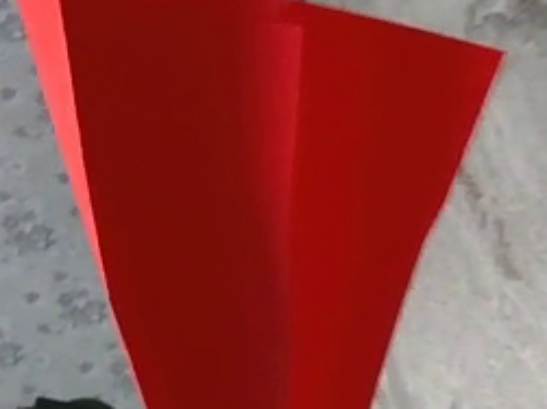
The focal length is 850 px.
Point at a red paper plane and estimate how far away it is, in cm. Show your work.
Pixel: (260, 140)
Opposite edges: (82, 206), (493, 74)
Apparent span = sqrt((493 - 82)**2 + (206 - 74)**2) = 432 px
True span ~ 4.6 cm
Distance from the camera = focal length * true span / apparent span = 850 * 4.6 / 432 = 9.1 cm
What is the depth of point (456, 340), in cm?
36.8
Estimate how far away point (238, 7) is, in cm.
8.6
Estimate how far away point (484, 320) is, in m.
0.352
